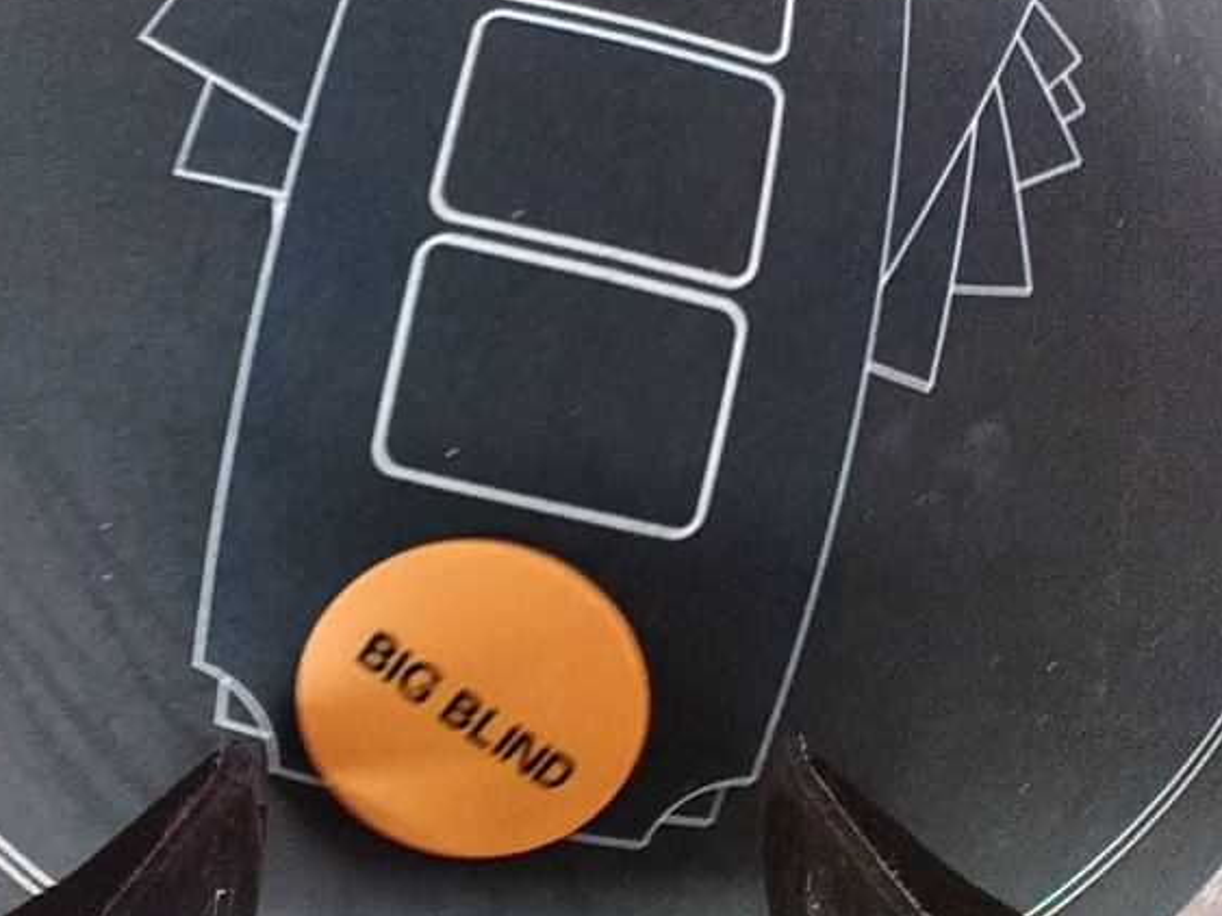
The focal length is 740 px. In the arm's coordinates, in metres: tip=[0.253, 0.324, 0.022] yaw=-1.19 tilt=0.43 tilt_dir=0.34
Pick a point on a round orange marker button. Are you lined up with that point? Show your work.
Round orange marker button: pixel (474, 693)
Spot straight below the gripper: (512, 788)
Offset right in the picture ≈ -0.005 m
Offset up in the picture ≈ 0.015 m
Picture right, in the arm's axes = (cos(yaw), sin(yaw)) = (cos(-1.19), sin(-1.19)) = (0.372, -0.928)
Picture up, in the arm's axes = (-sin(yaw), cos(yaw)) = (0.928, 0.372)
Move = offset right × picture right + offset up × picture up = -0.005 × (0.372, -0.928) + 0.015 × (0.928, 0.372) = (0.012, 0.010) m
Goal = tip + move = (0.253, 0.324) + (0.012, 0.010) = (0.265, 0.334) m
Length of the move = √(0.012² + 0.010²) = 0.016 m
Lined up (within 0.02 m)? 0.016 < 0.02, so yes
